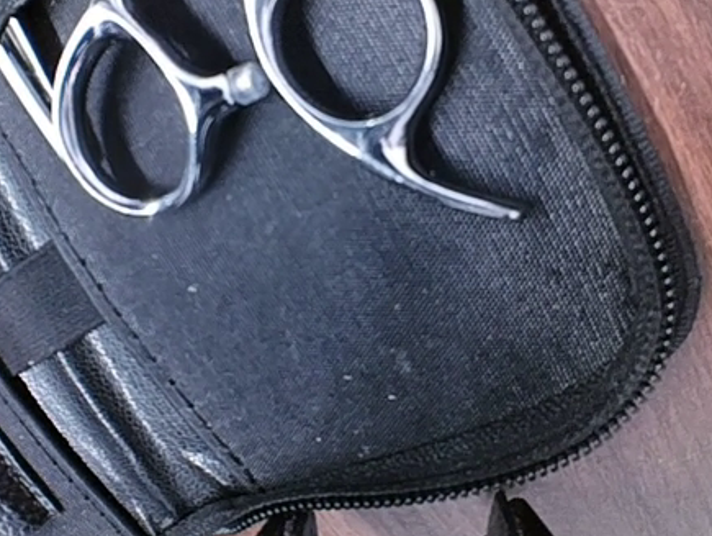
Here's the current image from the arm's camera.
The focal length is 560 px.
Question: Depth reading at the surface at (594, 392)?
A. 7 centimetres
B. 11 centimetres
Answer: A. 7 centimetres

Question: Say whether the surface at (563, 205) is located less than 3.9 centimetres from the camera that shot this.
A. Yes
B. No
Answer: B. No

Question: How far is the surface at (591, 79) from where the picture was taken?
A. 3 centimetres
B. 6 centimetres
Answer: B. 6 centimetres

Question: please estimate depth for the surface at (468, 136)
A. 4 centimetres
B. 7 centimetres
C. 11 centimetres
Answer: B. 7 centimetres

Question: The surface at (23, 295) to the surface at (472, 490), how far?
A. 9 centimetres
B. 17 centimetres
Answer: A. 9 centimetres

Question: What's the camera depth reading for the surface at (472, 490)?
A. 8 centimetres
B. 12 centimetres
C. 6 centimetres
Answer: A. 8 centimetres

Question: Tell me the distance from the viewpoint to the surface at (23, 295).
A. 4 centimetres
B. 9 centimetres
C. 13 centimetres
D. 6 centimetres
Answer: B. 9 centimetres

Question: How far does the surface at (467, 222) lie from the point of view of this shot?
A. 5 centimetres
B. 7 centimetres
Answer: B. 7 centimetres

